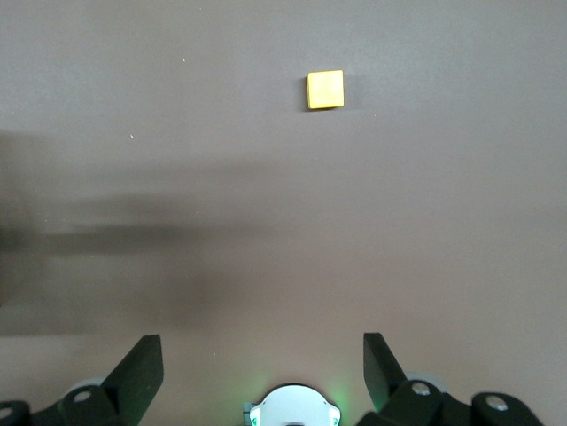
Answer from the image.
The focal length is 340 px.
Q: Of point (530, 294) and point (289, 48), which lies nearer to the camera?
A: point (289, 48)
Q: Quick one: depth of point (115, 26)? In cm, please.
A: 51.8 centimeters
Q: What is the direct line distance between point (410, 110) and point (530, 294)? In cm, please.
A: 41.5 centimeters
Q: Distance, point (42, 360) to point (289, 48)? In cm, please.
A: 77.5 centimeters
Q: How far is point (87, 344) from me, looking through this camera? In cm, please.
A: 68.9 centimeters
Q: From the viewpoint of this shot, is point (389, 56) under 20 centimeters away? (Y/N)
A: N
Q: How long would a straight line from point (389, 56) to point (115, 26) be? In cm, please.
A: 42.1 centimeters
